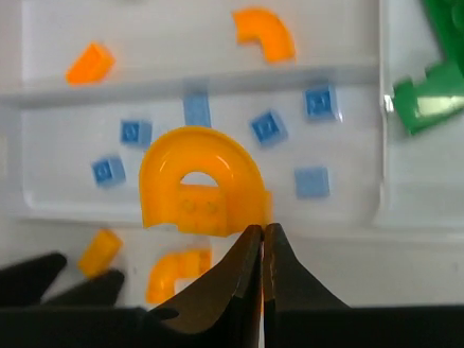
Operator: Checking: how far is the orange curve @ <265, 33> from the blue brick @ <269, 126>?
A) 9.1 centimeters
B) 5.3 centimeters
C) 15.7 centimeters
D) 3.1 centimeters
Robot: B)
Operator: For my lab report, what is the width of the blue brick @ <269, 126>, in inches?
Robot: 0.7 inches
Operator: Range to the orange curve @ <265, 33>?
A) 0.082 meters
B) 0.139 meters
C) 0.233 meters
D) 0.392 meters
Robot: C)
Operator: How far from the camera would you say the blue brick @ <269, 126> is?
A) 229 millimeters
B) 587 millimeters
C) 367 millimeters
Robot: A)
